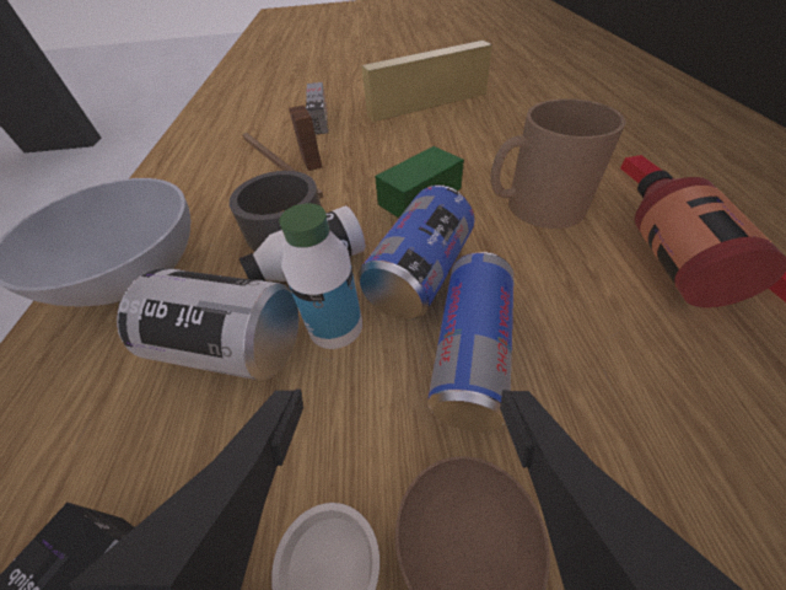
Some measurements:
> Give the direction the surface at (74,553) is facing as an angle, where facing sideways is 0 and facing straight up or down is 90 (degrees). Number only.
90
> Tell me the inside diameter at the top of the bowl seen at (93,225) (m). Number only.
0.15
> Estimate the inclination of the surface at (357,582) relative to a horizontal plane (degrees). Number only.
1
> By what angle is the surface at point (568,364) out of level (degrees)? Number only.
0
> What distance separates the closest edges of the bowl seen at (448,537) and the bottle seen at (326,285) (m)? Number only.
0.12
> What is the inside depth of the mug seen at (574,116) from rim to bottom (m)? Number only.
0.09
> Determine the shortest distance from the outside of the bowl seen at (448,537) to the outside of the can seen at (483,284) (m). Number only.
0.02
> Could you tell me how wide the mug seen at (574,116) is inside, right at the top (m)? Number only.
0.08
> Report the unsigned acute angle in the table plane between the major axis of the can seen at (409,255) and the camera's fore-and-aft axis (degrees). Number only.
31
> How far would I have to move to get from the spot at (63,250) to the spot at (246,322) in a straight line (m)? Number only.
0.28
